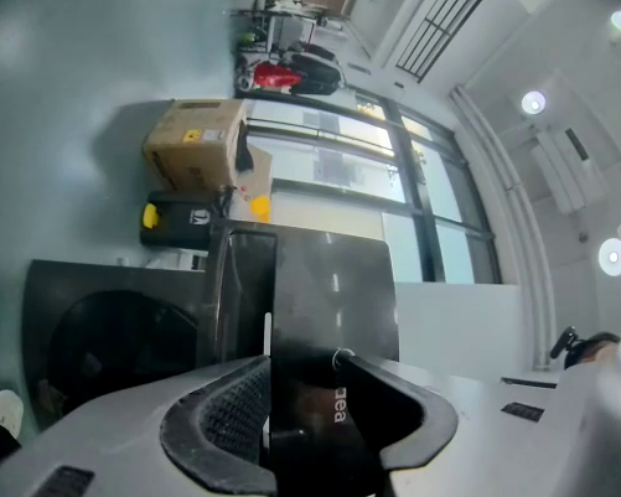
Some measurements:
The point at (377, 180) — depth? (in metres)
2.28m

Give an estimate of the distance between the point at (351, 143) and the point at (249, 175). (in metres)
1.71m

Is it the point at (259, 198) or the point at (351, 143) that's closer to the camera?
the point at (259, 198)

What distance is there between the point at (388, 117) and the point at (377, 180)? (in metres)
1.76m

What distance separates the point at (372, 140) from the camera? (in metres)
2.54m

